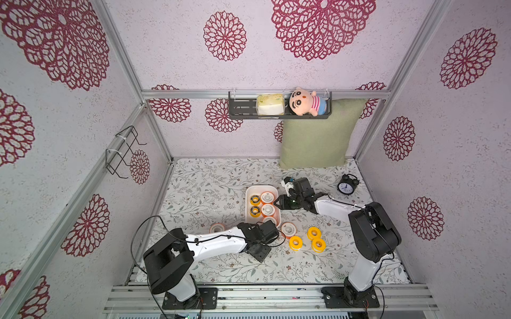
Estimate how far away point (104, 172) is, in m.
0.70
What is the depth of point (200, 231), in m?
0.93
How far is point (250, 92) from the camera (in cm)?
94.0
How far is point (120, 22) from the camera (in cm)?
74.3
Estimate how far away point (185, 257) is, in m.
0.43
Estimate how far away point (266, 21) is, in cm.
75.3
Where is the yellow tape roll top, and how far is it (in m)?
(313, 232), 0.917 m
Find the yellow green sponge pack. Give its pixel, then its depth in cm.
(267, 104), 92.3 cm
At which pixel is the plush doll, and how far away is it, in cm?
(302, 102), 85.9 cm
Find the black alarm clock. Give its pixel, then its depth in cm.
(348, 183), 101.8 cm
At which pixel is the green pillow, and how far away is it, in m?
(306, 143), 1.032 m
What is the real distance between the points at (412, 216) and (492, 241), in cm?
28.8
